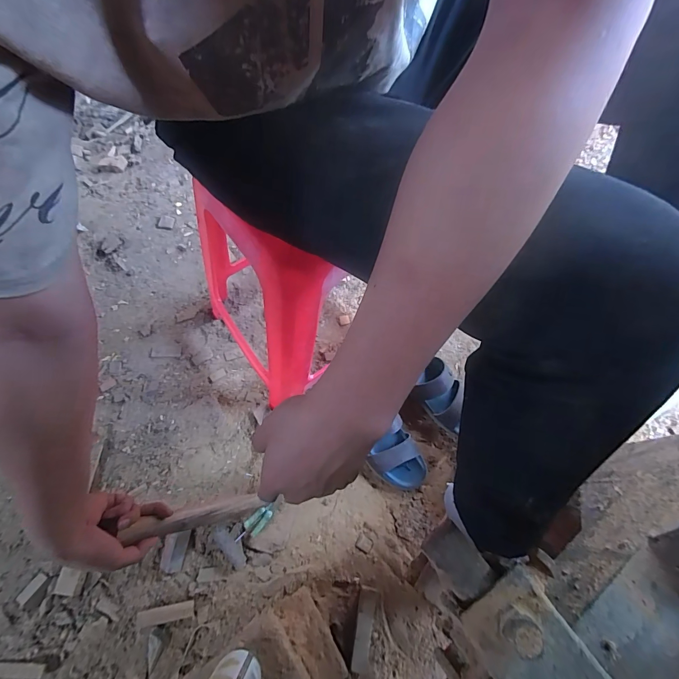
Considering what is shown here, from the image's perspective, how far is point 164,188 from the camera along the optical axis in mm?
1064

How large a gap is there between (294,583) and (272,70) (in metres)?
0.76

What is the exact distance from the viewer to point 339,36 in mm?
214

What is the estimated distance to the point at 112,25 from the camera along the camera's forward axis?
0.18 metres

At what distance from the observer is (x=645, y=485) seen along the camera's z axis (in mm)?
450

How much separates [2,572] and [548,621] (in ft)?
2.92

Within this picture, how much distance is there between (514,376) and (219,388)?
27.10 inches

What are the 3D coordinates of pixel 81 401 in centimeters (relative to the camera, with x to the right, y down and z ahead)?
(-23.0, 5.5, 32.1)

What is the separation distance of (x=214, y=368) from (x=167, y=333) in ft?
0.50

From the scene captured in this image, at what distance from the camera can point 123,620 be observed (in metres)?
0.64

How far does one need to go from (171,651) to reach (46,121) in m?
0.80

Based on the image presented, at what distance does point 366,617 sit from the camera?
2.042ft

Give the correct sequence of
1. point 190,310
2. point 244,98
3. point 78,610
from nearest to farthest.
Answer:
point 244,98 → point 78,610 → point 190,310

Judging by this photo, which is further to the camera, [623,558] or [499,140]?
[623,558]

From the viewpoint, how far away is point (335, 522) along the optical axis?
2.360ft

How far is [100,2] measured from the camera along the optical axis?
6.54 inches

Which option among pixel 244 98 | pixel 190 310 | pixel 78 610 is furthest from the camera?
pixel 190 310

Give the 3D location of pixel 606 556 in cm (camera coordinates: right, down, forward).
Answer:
(28.8, 23.4, 39.0)

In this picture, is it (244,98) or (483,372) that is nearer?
(244,98)

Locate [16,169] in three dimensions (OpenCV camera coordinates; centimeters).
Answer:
(-15.8, -8.3, 17.6)

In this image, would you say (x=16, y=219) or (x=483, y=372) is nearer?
(x=16, y=219)

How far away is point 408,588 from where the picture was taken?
676 mm

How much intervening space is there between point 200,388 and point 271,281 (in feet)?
1.47
